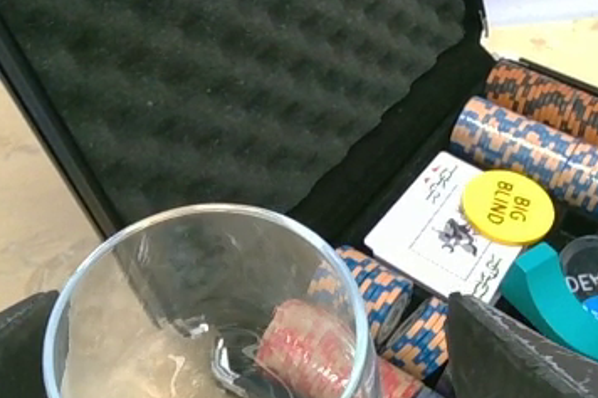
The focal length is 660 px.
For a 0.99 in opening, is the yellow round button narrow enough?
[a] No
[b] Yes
a
